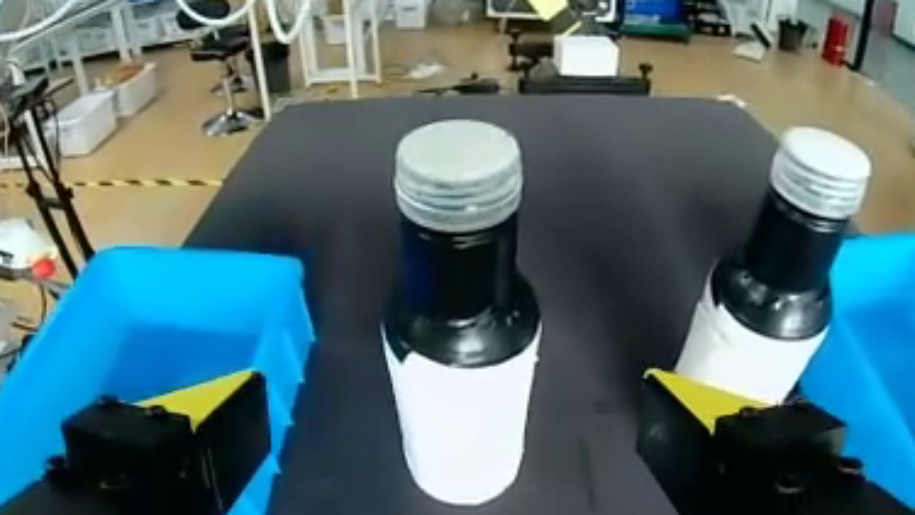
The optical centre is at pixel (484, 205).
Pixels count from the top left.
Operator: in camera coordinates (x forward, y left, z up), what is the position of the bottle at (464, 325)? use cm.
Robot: (17.0, 0.4, -4.2)
